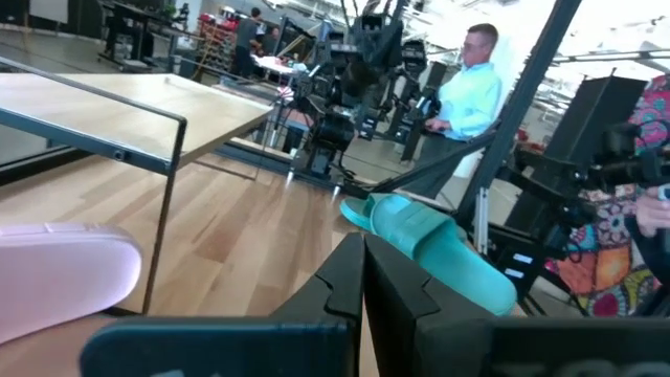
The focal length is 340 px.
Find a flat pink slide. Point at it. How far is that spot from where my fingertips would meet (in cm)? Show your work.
Where the fingertips would meet: pixel (369, 251), depth ≈ 11.0 cm
Flat pink slide: pixel (63, 274), depth ≈ 22.2 cm
Forward = object depth - fingertip depth = 22.2 - 11.0 = 11.2 cm
Right of the fingertips ≈ -19.2 cm
Down from the fingertips ≈ 3.6 cm
Distance = √(forward² + right² + down²) = √(11.2² + (-19.2)² + 3.6²) = 22.5 cm
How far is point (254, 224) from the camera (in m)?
0.506
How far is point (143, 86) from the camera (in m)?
0.456
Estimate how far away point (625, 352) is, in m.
0.037
